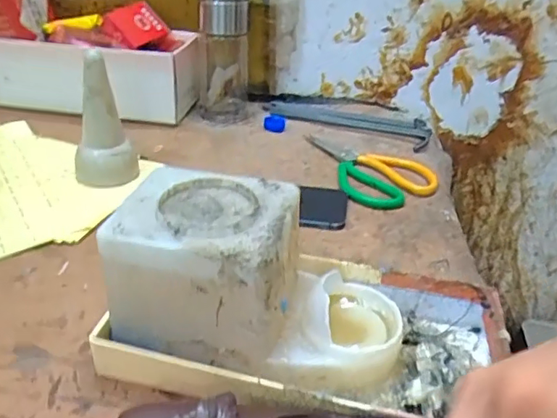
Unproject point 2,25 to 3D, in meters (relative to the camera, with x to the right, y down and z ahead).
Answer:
(-0.348, -0.231, 0.665)

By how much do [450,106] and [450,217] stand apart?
12.28 inches

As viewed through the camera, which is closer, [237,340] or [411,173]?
[237,340]

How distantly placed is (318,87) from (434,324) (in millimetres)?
486

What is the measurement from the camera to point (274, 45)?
2.593ft

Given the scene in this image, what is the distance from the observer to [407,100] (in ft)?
2.726

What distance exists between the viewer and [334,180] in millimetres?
661

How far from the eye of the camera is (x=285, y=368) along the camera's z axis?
1.151ft

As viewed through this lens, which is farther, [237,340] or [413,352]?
[413,352]

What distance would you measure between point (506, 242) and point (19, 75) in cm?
80.9

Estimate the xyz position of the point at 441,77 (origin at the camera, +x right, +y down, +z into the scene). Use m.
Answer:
(0.241, -0.196, 0.812)

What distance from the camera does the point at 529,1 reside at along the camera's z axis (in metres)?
0.751

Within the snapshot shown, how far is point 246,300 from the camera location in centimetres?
32.6

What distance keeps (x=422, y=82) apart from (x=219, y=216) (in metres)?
0.560

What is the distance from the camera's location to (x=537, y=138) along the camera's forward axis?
0.843 metres

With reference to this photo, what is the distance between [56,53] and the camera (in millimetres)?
671

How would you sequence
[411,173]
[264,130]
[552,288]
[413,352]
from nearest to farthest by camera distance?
[413,352], [411,173], [264,130], [552,288]

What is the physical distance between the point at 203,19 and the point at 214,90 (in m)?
0.096

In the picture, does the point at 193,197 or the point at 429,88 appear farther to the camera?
the point at 429,88

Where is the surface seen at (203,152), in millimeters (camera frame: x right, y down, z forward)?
(-96, -72, 685)

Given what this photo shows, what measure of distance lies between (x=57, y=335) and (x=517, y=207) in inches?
30.16

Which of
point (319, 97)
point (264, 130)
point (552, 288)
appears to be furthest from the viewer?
point (552, 288)

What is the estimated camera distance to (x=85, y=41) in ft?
2.249
